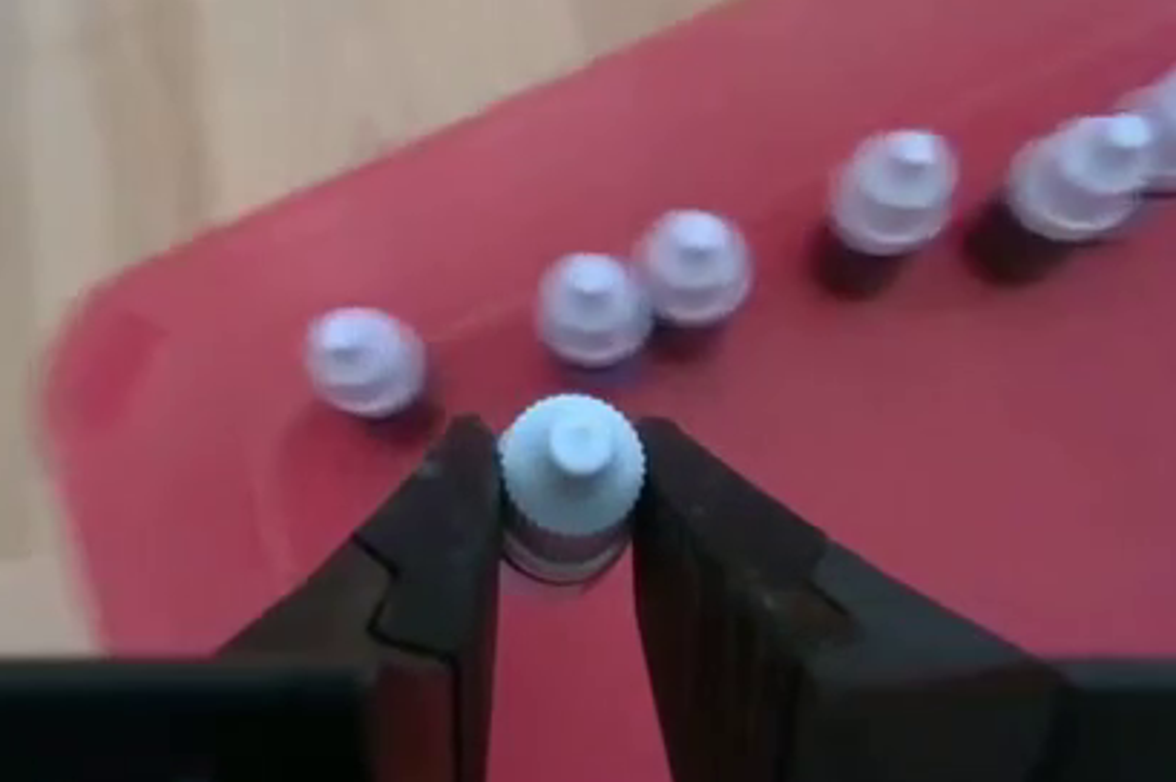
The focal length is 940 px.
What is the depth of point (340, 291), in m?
0.173
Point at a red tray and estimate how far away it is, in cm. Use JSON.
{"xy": [1102, 447], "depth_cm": 17.5}
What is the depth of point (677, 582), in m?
0.080
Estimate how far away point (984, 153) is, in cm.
19.4
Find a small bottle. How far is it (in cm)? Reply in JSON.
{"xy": [898, 179], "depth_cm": 15.2}
